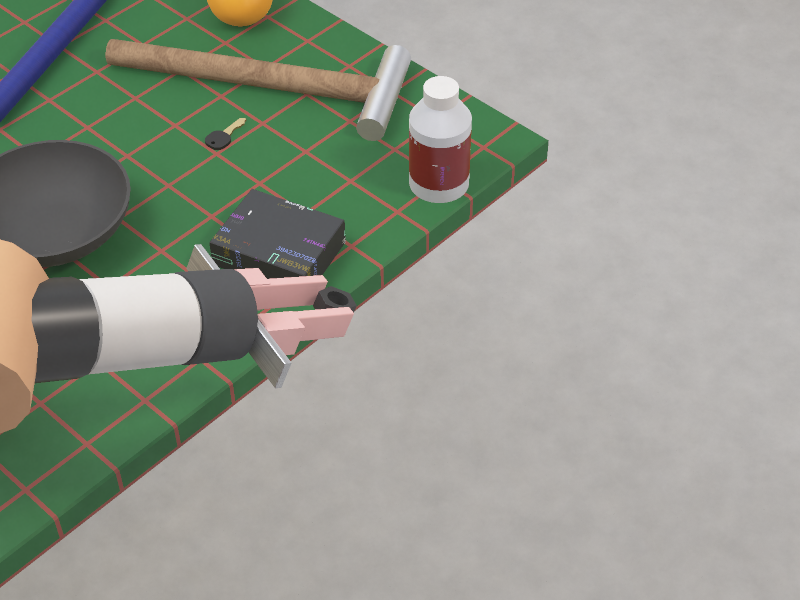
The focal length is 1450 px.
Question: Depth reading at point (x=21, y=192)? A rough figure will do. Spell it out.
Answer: Four feet

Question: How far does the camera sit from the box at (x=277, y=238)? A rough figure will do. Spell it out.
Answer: Four feet

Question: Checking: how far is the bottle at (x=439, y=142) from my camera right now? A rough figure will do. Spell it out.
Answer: Four feet

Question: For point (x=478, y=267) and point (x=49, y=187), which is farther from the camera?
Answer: Point (x=478, y=267)

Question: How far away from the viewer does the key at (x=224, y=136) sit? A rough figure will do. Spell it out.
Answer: Four feet

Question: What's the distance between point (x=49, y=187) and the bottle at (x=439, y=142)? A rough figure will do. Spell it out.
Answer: One foot

